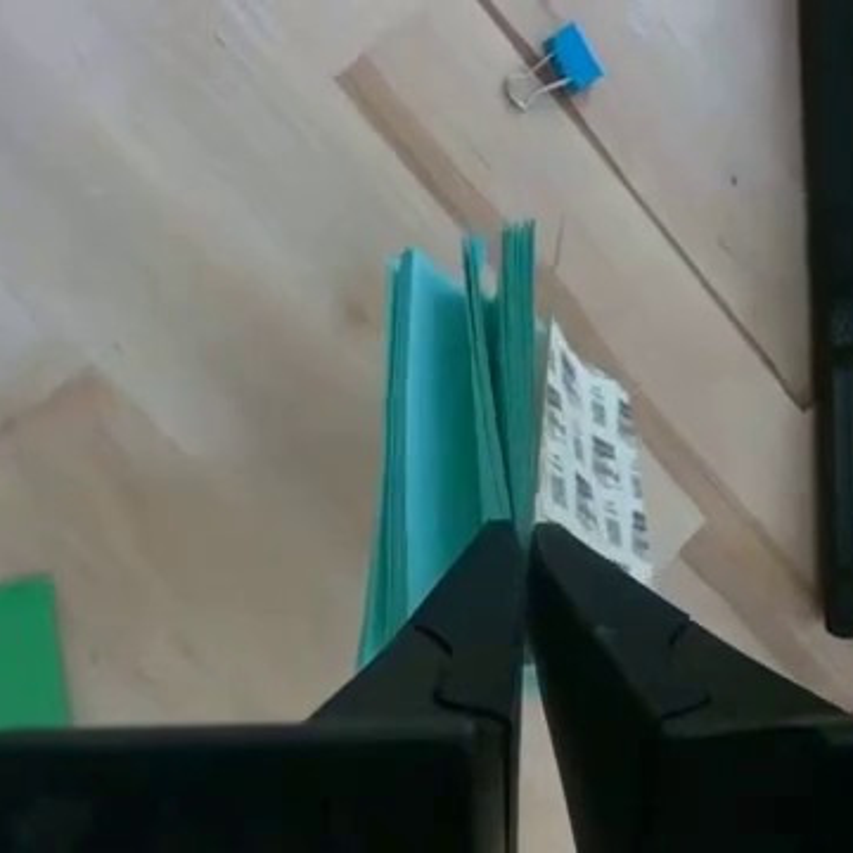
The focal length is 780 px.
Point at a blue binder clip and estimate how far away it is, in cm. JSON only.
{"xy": [574, 72], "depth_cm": 20.0}
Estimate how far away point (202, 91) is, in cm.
18.2
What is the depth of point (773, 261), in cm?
22.4
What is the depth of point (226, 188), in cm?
18.4
